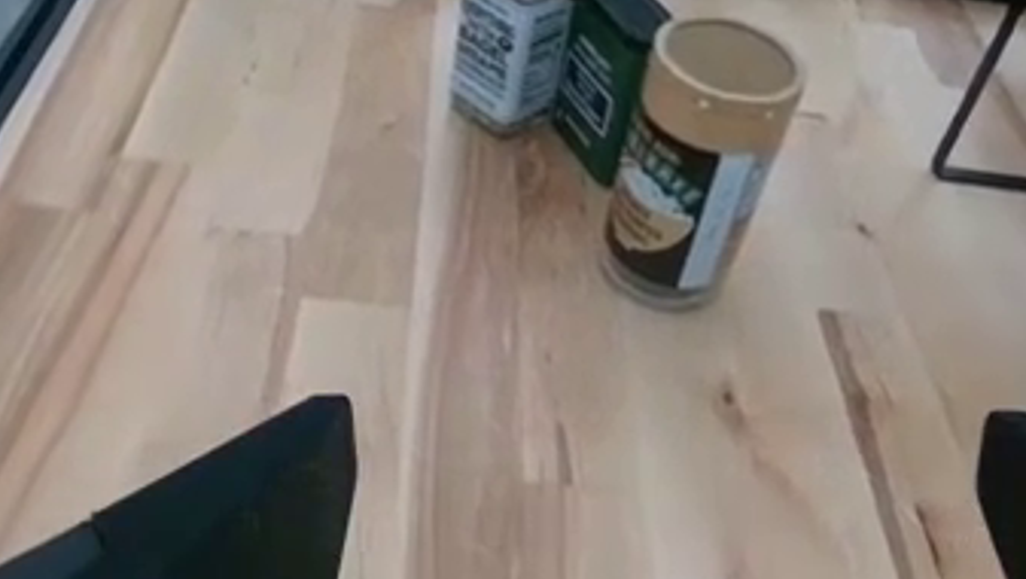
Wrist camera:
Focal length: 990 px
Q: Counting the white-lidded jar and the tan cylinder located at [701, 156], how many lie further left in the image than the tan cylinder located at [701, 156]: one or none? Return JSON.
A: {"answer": "one"}
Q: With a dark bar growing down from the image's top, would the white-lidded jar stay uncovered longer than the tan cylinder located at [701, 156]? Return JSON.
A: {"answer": "no"}
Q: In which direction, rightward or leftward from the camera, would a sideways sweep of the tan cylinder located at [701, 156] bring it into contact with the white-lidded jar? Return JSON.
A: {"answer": "leftward"}
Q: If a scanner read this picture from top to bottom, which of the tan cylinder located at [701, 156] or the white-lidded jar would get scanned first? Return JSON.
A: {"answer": "the white-lidded jar"}
